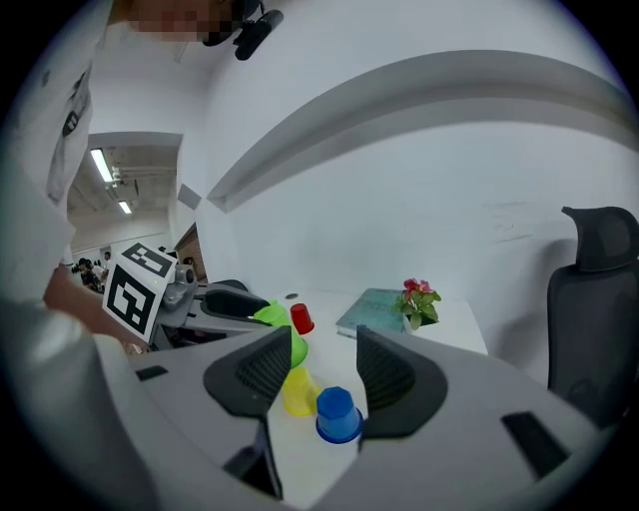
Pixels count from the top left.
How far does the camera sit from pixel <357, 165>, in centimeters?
approximately 49.6 centimeters
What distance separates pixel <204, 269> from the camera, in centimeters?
approximately 214.9 centimeters
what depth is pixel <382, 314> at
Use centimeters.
approximately 39.0 centimeters
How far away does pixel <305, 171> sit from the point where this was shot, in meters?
approximately 0.622 meters
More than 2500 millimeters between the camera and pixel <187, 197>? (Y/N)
N
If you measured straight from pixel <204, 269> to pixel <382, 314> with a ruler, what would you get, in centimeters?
approximately 279.6 centimeters
